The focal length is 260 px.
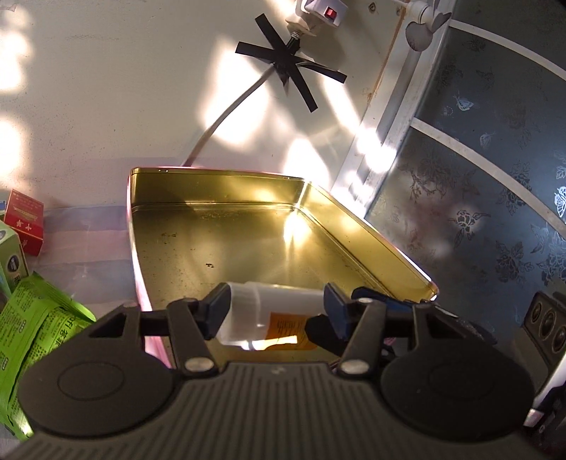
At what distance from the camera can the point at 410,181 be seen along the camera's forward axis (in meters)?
0.529

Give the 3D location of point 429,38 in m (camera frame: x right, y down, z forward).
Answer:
(0.242, -0.298, 0.282)

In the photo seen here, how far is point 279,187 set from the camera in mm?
455

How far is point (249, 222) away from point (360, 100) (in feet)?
1.187

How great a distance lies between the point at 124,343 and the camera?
0.205 ft

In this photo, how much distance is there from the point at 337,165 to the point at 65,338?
1.949ft

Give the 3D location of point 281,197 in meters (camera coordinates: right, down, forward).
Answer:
(0.008, -0.054, 0.472)

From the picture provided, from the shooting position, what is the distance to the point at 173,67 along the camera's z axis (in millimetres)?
281

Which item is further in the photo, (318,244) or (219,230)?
(318,244)

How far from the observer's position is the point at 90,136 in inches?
10.53

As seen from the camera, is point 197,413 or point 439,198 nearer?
point 197,413

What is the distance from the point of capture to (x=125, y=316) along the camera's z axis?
8.2cm

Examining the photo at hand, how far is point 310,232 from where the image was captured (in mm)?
451

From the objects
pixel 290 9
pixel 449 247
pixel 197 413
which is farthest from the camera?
pixel 449 247

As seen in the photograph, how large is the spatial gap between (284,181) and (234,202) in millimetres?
95

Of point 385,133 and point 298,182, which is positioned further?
point 385,133

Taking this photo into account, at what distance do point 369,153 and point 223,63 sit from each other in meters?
0.387

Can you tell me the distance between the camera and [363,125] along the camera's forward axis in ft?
1.796

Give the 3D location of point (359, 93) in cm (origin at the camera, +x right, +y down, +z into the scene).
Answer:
(17.8, -28.6, 49.4)

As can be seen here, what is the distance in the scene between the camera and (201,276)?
0.282 meters

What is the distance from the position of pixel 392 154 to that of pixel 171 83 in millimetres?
478

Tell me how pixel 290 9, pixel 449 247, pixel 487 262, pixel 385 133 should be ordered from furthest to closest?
pixel 385 133
pixel 449 247
pixel 487 262
pixel 290 9

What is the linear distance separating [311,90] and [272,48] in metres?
0.116
